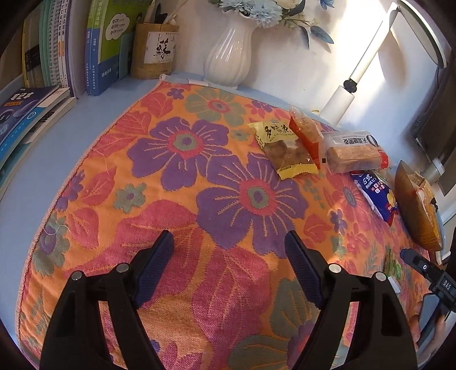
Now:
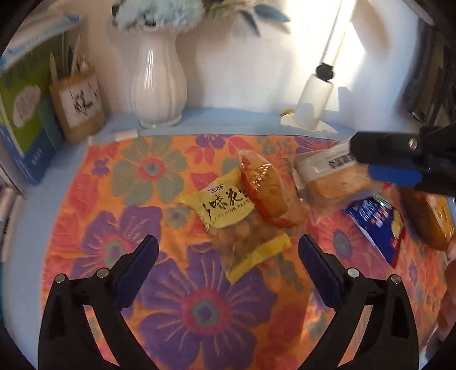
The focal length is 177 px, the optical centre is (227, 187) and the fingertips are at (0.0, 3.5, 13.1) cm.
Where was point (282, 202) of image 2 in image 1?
[317, 137]
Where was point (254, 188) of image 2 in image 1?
[299, 127]
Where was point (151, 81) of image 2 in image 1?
[229, 52]
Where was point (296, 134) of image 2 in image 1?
[322, 122]
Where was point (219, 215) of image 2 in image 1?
[277, 134]
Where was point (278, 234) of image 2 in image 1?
[311, 162]
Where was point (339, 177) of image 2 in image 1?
[351, 149]
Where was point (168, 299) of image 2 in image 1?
[229, 179]
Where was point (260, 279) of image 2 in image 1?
[297, 188]
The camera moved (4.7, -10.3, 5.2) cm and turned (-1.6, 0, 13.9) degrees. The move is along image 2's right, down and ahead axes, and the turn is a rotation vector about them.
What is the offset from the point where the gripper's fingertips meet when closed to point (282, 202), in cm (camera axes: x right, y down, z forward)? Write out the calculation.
Match in image 1: (317, 137)
Lens distortion: too large to triangulate
Depth ≈ 13.6 cm
Right of the camera = (x - centre x) × depth / focal length = (282 - 227) × 13.6 / 177 = 4.2 cm
Down from the camera = (y - centre y) × depth / focal length = (202 - 187) × 13.6 / 177 = 1.2 cm
Offset = (right, down, depth) - fingertips = (4.2, 1.2, 13.6) - (0.0, 3.5, 13.1) = (4.2, -2.3, 0.5) cm
Between the fingers? no
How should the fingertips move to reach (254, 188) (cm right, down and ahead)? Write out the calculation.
Match in image 1: (299, 127)
Lens distortion: too large to triangulate
Depth ≈ 15.0 cm
Right of the camera = (x - centre x) × depth / focal length = (254 - 227) × 15.0 / 177 = 2.3 cm
Down from the camera = (y - centre y) × depth / focal length = (188 - 187) × 15.0 / 177 = 0.1 cm
Offset = (right, down, depth) - fingertips = (2.3, 0.1, 15.0) - (0.0, 3.5, 13.1) = (2.3, -3.4, 1.9) cm
Between the fingers? no
